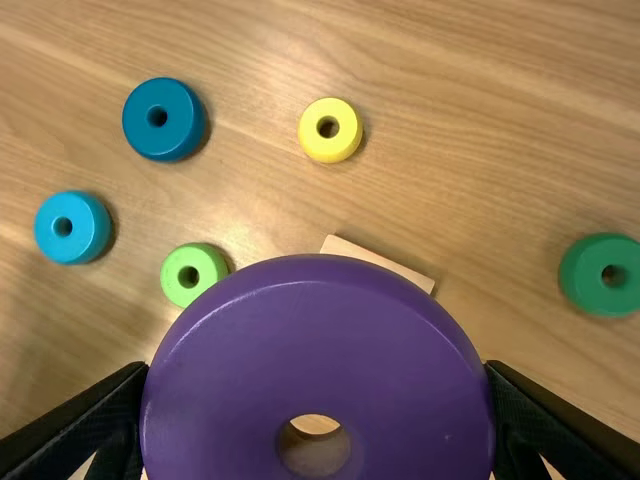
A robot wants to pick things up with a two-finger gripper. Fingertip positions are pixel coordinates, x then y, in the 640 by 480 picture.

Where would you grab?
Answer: [[289, 152], [373, 119]]

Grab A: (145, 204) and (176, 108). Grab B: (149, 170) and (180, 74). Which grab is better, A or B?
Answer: B

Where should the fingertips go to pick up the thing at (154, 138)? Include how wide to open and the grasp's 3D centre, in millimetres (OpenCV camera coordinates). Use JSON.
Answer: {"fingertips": [[143, 170], [195, 76]], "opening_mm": 89, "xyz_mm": [-119, -98, 318]}

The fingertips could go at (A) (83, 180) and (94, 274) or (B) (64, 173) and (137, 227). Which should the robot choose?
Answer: A

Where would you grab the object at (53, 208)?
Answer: [[77, 276], [83, 179]]

